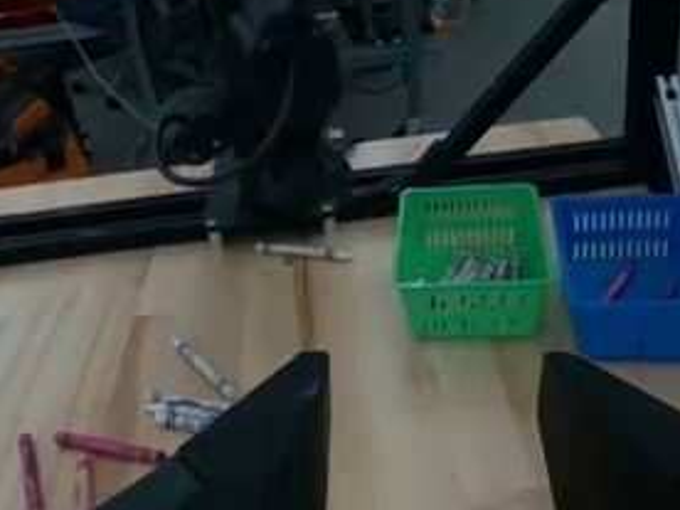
Query: Of the two, the point at (676, 429) and the point at (508, 67), which one is farther back? Answer in a sentence.
Result: Measured from the camera, the farther of the point at (676, 429) and the point at (508, 67) is the point at (508, 67).
Query: Quick one: depth of the point at (230, 210)? Answer in a sentence.
Result: Relative to the camera, the point at (230, 210) sits at a depth of 75.2 cm.
Query: So how far away from us is the point at (250, 208) in this picture? Answer in a sentence.
Result: The point at (250, 208) has a depth from the camera of 75.8 cm.
